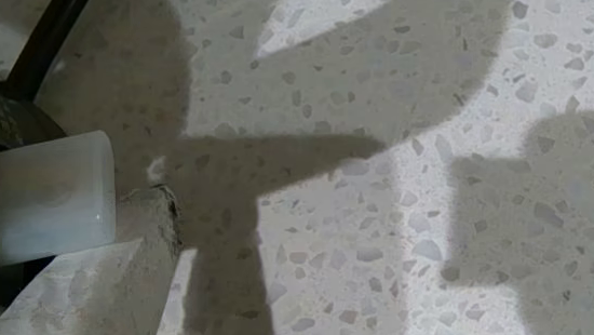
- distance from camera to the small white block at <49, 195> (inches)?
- 4.1 inches.
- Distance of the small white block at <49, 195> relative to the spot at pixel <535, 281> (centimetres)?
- 8.5 centimetres.
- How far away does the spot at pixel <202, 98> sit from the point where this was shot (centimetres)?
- 15.8 centimetres.
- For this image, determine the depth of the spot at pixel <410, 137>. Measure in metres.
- 0.144 metres.
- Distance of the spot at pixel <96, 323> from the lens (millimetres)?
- 97 millimetres.
